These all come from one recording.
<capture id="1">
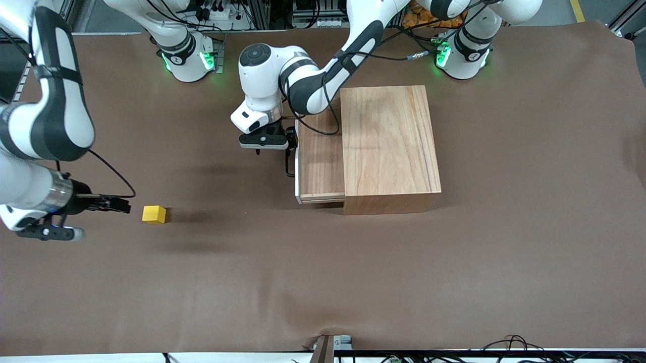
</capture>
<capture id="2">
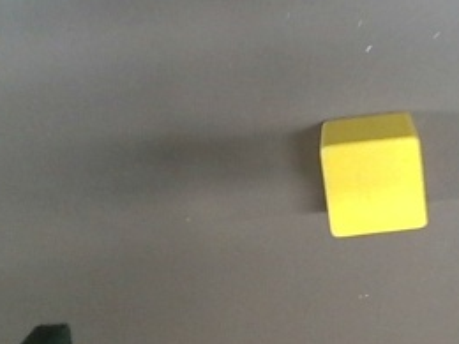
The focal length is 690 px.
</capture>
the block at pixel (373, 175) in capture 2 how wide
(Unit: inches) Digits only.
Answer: 2.1
